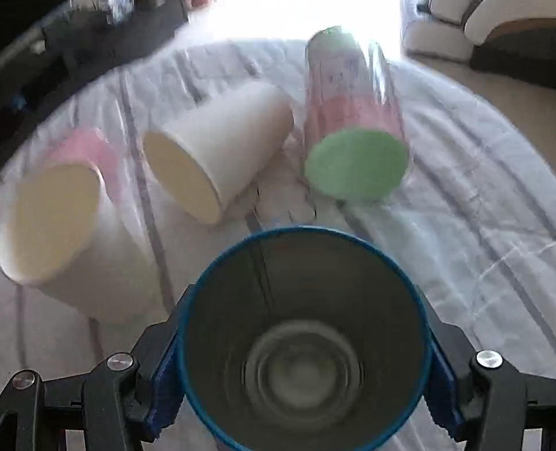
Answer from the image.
the surface at (31,322) depth value: 21.0 cm
blue metal cup in frame: yep
